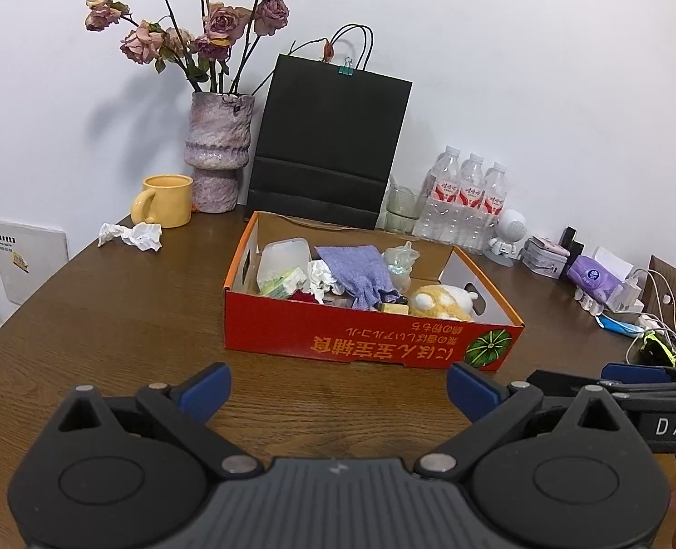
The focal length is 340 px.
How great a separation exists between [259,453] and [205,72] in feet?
2.01

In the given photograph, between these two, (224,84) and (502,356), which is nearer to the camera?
(502,356)

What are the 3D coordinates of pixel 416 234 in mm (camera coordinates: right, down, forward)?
(179, -91, 758)

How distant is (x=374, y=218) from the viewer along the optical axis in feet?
2.16

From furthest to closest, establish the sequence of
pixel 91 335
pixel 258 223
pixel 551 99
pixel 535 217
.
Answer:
pixel 535 217 → pixel 551 99 → pixel 258 223 → pixel 91 335

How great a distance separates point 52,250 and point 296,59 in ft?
2.89

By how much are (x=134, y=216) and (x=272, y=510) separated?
556mm

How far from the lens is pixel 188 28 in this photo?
54.3 cm

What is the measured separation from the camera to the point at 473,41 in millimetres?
584

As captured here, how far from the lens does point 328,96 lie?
55.7 centimetres

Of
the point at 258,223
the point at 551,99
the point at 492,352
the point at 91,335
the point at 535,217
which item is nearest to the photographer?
the point at 91,335

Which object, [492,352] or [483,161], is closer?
[492,352]

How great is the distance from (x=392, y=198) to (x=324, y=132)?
0.754ft

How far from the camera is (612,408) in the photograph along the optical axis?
67 millimetres

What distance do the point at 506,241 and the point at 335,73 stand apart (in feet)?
1.80

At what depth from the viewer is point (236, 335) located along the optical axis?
31.9cm

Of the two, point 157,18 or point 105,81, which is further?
point 105,81

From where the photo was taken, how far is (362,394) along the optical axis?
31.5 centimetres

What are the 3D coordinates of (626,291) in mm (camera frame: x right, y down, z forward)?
(700, 36, 602)

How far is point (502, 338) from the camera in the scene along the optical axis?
0.35 m

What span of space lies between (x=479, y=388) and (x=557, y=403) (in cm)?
3.1

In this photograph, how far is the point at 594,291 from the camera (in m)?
0.61

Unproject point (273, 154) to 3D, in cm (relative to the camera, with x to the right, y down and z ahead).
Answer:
(-12.0, -22.1, 59.4)
